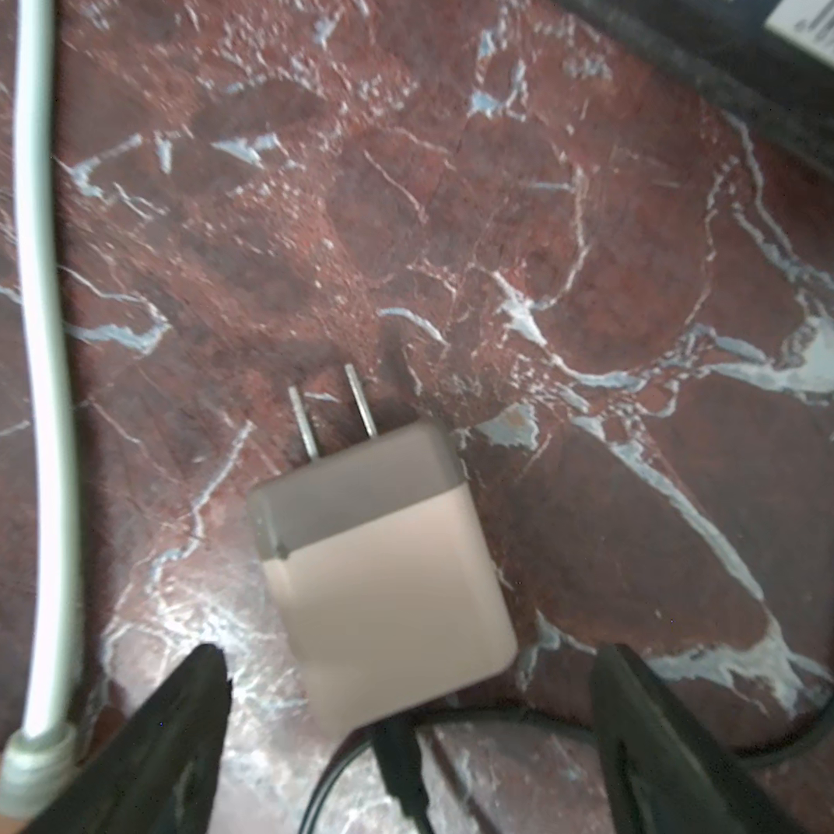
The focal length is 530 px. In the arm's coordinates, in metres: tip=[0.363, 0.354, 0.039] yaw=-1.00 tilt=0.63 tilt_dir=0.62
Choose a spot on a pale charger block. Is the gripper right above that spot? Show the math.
Pale charger block: pixel (376, 559)
Going straight down, the gripper lands at: (412, 668)
Offset right in the picture: about -0.006 m
Offset up in the picture: about 0.018 m
Picture right, in the arm's axes = (cos(yaw), sin(yaw)) = (cos(-1.00), sin(-1.00)) = (0.540, -0.841)
Picture up, in the arm's axes = (-sin(yaw), cos(yaw)) = (0.841, 0.540)
Move = offset right * picture right + offset up * picture up = -0.006 * (0.540, -0.841) + 0.018 * (0.841, 0.540) = (0.012, 0.015) m
Goal = tip + move = (0.363, 0.354) + (0.012, 0.015) = (0.375, 0.369) m
Distance to move = sqrt(0.012^2 + 0.015^2) = 0.019 m
Lined up (within 0.02 m)? 0.019 < 0.02, so yes
